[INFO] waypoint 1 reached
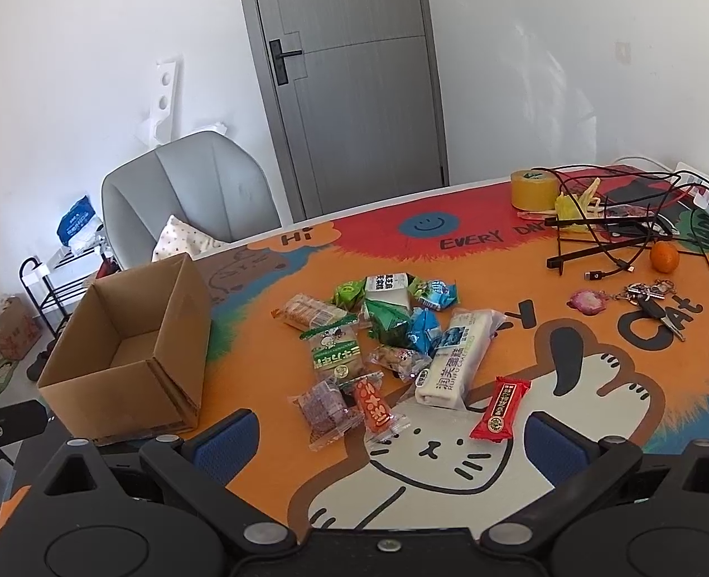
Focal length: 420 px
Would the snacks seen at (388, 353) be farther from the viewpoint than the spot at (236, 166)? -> No.
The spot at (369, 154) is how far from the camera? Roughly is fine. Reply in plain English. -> Approximately 202 centimeters.
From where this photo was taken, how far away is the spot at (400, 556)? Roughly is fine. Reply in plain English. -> Estimated at 5 centimeters.
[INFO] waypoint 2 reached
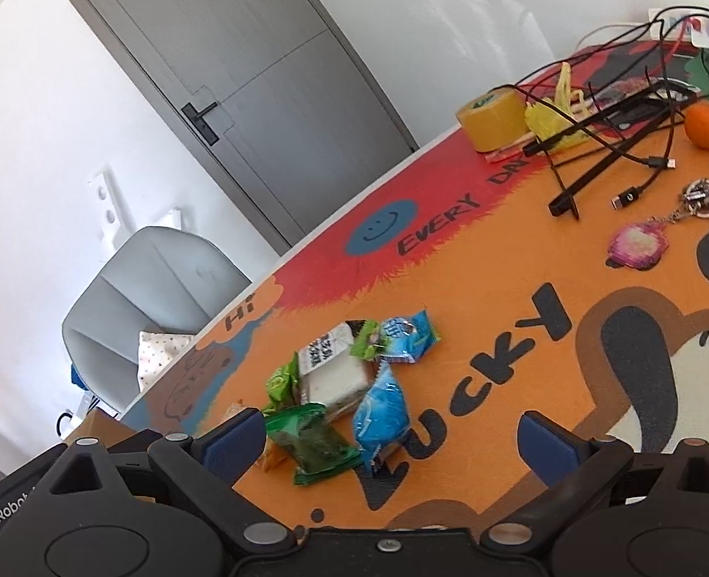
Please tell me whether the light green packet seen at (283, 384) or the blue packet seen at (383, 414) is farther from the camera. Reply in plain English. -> Farther: the light green packet
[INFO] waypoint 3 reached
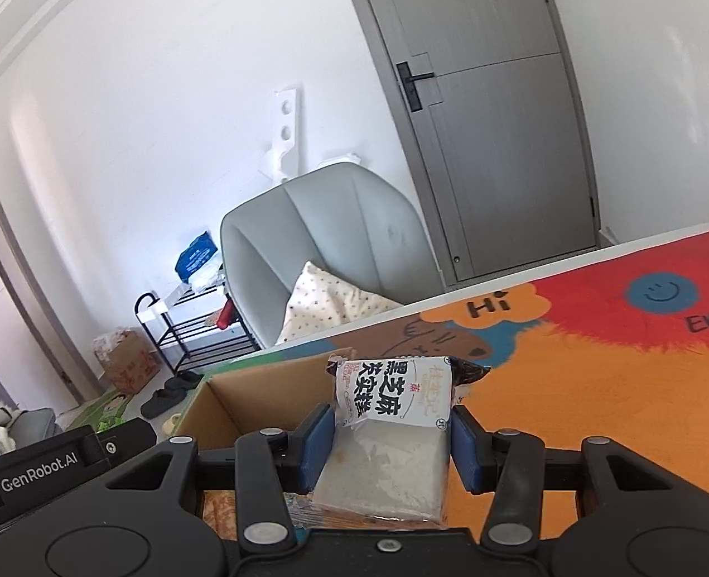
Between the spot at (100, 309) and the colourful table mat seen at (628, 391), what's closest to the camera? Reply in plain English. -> The colourful table mat seen at (628, 391), by the look of it.
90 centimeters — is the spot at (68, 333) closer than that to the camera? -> No.
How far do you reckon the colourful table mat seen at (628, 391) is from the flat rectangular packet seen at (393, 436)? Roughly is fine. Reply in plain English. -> About 28 centimeters, straight-line.
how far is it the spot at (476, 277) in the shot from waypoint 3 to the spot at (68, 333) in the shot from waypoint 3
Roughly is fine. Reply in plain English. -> Somewhere around 248 centimeters.
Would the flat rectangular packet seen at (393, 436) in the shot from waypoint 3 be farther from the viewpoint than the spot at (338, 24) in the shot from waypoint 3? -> No.
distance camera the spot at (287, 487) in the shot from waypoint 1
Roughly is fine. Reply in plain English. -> It's 30 centimeters away.
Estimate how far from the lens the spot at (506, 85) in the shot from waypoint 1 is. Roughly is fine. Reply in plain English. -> Depth: 124 centimeters.
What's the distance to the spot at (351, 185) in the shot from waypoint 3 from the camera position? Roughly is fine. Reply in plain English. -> It's about 94 centimeters away.
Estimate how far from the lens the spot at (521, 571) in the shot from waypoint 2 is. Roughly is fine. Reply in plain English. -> That's 4 centimeters.
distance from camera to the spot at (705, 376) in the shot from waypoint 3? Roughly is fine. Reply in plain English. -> The spot at (705, 376) in the shot from waypoint 3 sits about 26 centimeters away.
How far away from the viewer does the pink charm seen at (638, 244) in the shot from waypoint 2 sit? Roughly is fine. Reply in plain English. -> Its depth is about 22 centimeters.
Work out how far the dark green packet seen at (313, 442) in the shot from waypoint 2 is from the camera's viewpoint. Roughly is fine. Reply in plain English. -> The depth is 23 centimeters.
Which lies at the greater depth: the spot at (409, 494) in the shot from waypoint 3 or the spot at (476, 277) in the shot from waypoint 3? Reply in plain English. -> The spot at (476, 277) in the shot from waypoint 3 is deeper.
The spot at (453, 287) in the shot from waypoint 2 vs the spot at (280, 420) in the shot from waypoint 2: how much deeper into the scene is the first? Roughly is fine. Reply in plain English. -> My estimate is 6 centimeters.
